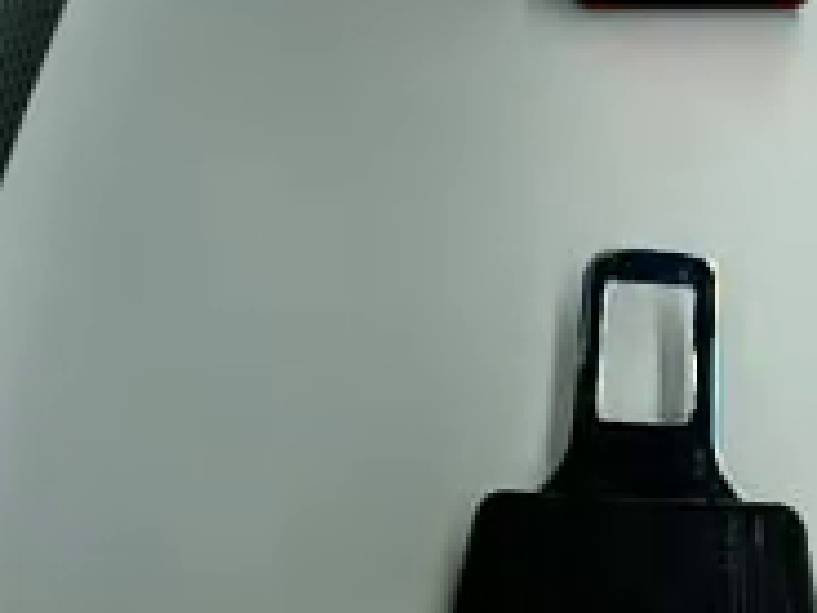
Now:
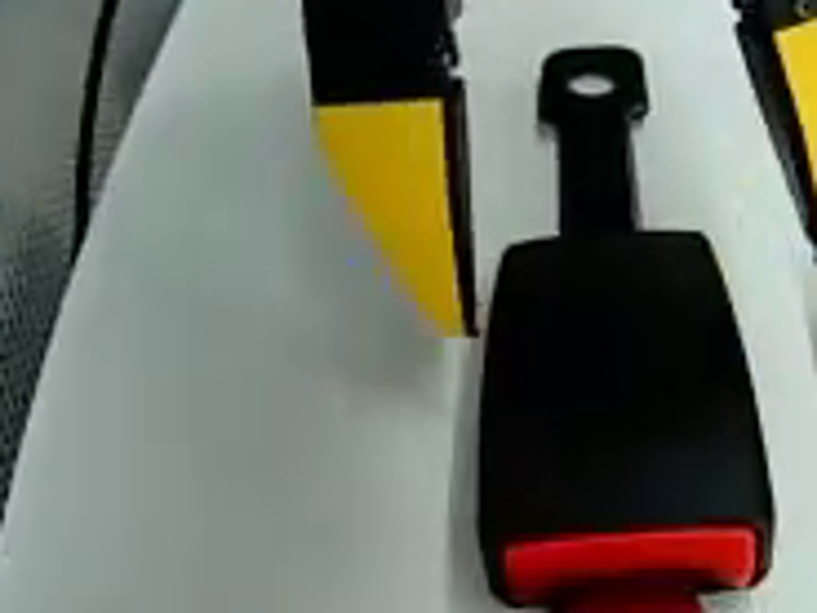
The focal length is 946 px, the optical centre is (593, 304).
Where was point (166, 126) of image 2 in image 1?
out of view
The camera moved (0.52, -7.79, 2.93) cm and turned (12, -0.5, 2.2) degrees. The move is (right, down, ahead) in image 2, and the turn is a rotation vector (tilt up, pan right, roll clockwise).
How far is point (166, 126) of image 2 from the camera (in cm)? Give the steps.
Same point in image 1: out of view, so can't triangulate
Depth by eye ≈ 26.7 cm
